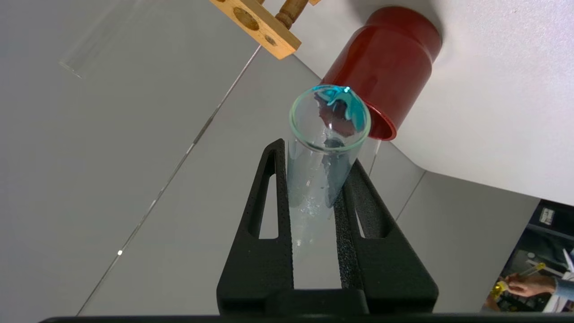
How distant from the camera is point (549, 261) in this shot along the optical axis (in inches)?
42.55

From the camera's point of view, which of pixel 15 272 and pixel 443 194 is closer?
pixel 15 272

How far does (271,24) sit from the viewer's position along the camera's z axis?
20.5cm

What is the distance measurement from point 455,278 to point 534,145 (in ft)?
1.73

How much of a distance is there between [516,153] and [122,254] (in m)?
0.53

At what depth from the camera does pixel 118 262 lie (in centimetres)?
40.8

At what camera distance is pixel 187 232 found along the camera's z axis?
1.431ft

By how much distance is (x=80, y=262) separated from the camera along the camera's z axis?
1.280 feet

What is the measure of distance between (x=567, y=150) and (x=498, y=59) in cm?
13.4

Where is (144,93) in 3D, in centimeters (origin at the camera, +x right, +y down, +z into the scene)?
(-18.5, -8.6, 38.1)

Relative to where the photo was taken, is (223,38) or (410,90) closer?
(410,90)

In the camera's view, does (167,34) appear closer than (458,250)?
Yes

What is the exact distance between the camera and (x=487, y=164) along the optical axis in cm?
40.2

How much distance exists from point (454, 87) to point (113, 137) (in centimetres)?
40.9

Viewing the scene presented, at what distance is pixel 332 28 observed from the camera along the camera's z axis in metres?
0.33

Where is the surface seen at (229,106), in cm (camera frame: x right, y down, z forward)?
(-8.0, -7.8, 42.5)

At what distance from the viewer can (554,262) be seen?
106.3cm
